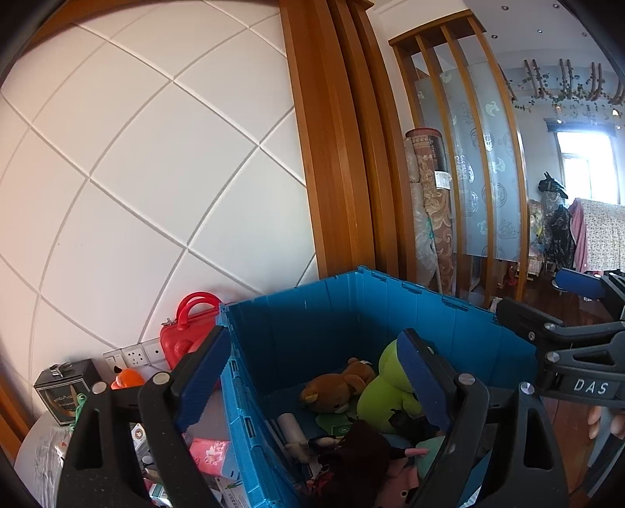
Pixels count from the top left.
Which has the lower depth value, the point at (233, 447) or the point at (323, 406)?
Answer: the point at (233, 447)
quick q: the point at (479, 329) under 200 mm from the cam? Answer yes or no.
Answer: no
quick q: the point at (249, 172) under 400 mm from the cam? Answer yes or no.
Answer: no
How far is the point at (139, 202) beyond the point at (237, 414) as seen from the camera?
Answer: around 348 mm
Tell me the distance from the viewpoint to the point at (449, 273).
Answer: around 1119 mm
